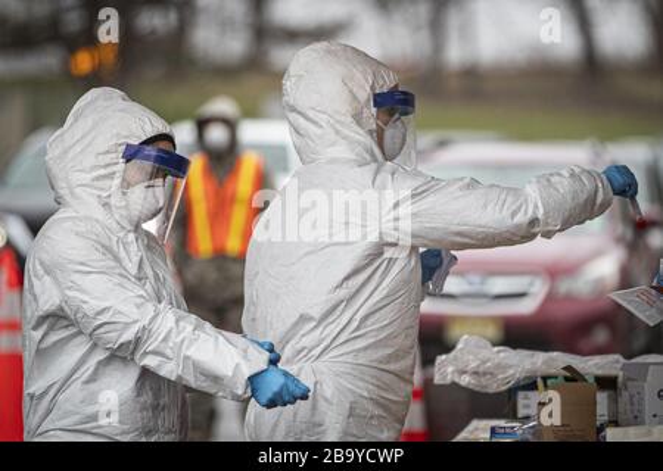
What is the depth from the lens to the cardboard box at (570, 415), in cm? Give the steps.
Edge pixels: (537, 412), (596, 412)
Actual span across the view: about 18.0 cm
Span in the image = 596 - 537 = 59 px
Focal length: about 2740 px
Depth = focal length * actual span / span in the image = 2740 * 18.0 / 59 = 835.9 cm
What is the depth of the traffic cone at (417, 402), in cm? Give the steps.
Edge pixels: (418, 350), (417, 441)
Actual span across the view: about 37.5 cm
Span in the image = sqrt((418 - 417)^2 + (441 - 350)^2) = 91 px
Depth = focal length * actual span / span in the image = 2740 * 37.5 / 91 = 1129.1 cm
